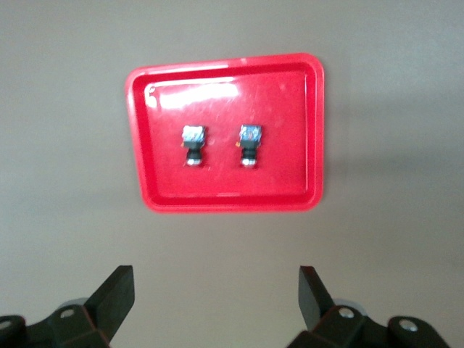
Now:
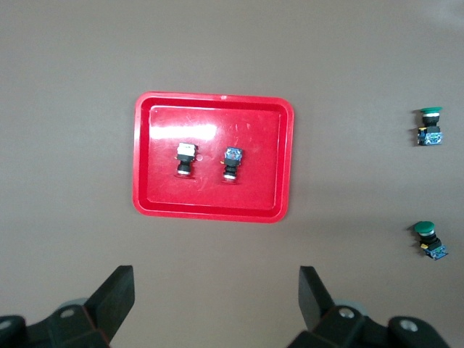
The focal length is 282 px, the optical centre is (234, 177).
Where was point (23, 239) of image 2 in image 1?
[41, 245]
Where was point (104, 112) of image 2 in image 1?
[93, 99]
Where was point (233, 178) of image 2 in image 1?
[253, 163]
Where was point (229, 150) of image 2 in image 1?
[244, 129]
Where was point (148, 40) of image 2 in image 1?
out of view
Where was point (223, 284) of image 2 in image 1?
[255, 279]
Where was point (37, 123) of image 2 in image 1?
[25, 121]
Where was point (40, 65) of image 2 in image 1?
[11, 51]
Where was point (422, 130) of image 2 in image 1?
out of view
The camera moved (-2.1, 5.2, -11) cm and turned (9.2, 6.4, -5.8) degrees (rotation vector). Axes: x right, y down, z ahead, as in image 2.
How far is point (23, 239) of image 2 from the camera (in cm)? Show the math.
Match in image 1: (41, 245)
Lens distortion: small
Corrected for the turn = (41, 245) rotated by (-9.2, -6.4, 5.8) degrees = (-31, 279)
Disparity in x = -31 - 23 = -54 px
Pixels from centre = -31 - 234 = -265 px
Depth = (focal length * move right - pixels from centre * move ahead) / disparity = (282 * (-2.1) - (-265) * (-11)) / (-54) = (-592.2 - 2915) / (-54) = -3507.2 / (-54) = 64.9 cm
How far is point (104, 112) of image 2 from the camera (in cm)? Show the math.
Match in image 1: (93, 99)
Lens distortion: small
Corrected for the turn = (93, 99) rotated by (-9.2, -6.4, 5.8) degrees = (64, 127)
Disparity in x = 64 - 104 = -40 px
Pixels from centre = 64 - 234 = -170 px
Depth = (focal length * move right - pixels from centre * move ahead) / disparity = (282 * (-2.1) - (-170) * (-11)) / (-40) = (-592.2 - 1870) / (-40) = -2462.2 / (-40) = 61.6 cm
